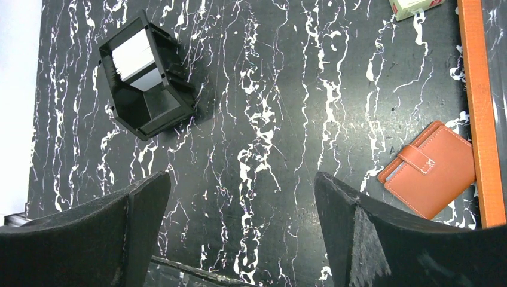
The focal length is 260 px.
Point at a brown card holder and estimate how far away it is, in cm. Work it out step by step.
Location: (433, 170)
Edges: (401, 200), (465, 139)
Size in pixels = √((465 − 401)² + (200 − 139)²) = 88 px
Physical size ≈ 10.4 cm
Distance from the camera = focal length × physical size / size in pixels = 260 × 10.4 / 88 = 30.7 cm
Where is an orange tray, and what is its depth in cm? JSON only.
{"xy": [477, 107], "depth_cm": 29.6}
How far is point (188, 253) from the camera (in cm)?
46.1
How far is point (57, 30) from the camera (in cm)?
61.0
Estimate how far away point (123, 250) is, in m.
0.095
